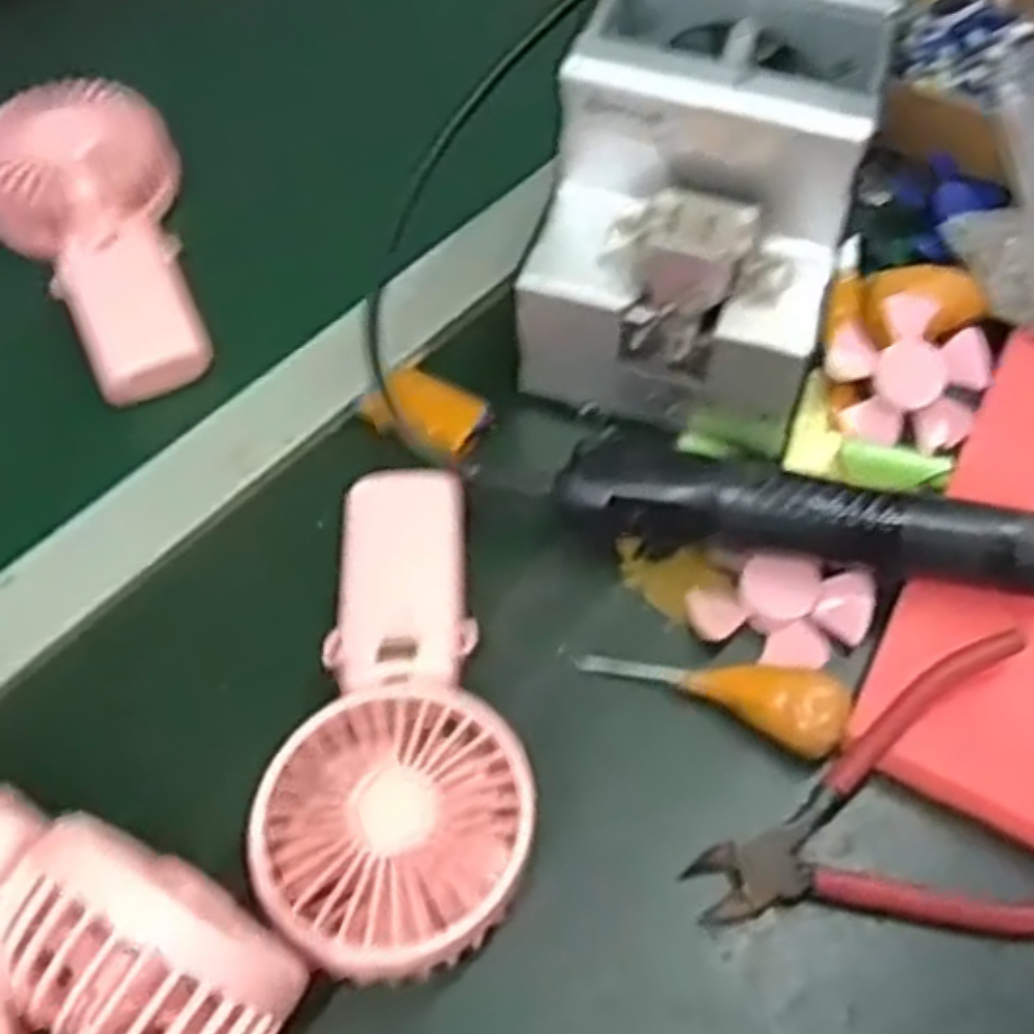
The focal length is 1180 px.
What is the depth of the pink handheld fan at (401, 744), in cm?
43.0
